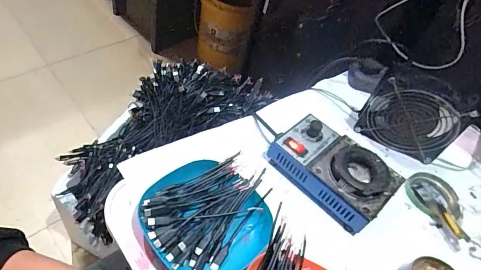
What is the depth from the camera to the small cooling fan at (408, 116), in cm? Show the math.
Edges: (376, 86), (455, 140)
True size across the line of sight ≈ 14.0 cm
Size in the image = √((455 − 376)² + (140 − 86)²) = 96 px
Focal length ≈ 370 px
Depth = focal length × true size ÷ size in the image = 370 × 14.0 ÷ 96 = 54.0 cm
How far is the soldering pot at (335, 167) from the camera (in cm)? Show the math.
Edges: (280, 134), (376, 217)
True size across the line of sight ≈ 17.2 cm
Size in the image = √((376 − 280)² + (217 − 134)²) = 127 px
Depth = focal length × true size ÷ size in the image = 370 × 17.2 ÷ 127 = 50.1 cm
